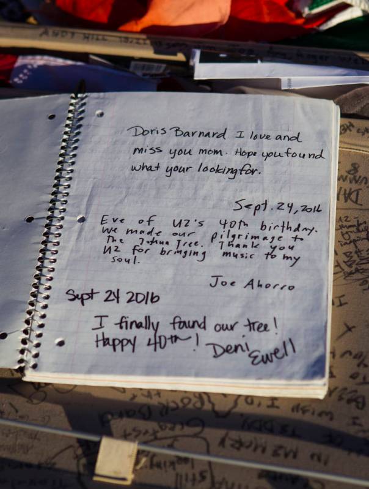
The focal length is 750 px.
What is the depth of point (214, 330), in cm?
51.9
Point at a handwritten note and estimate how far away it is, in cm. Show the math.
Position in the image: (195, 243)
Edge pixels: (117, 382), (276, 98)
Size in pixels = √((276 - 117)² + (382 - 98)²) = 325 px
Real size ≈ 23.7 cm
Depth = focal length × real size / size in pixels = 750 × 23.7 / 325 = 54.7 cm
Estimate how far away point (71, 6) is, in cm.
71.0
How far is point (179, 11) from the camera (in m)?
0.68
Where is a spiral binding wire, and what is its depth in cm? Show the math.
Position in the image: (52, 235)
Edge pixels: (22, 368), (79, 96)
Size in pixels = √((79 - 22)² + (368 - 96)²) = 278 px
Real size ≈ 20.5 cm
Depth = focal length × real size / size in pixels = 750 × 20.5 / 278 = 55.3 cm
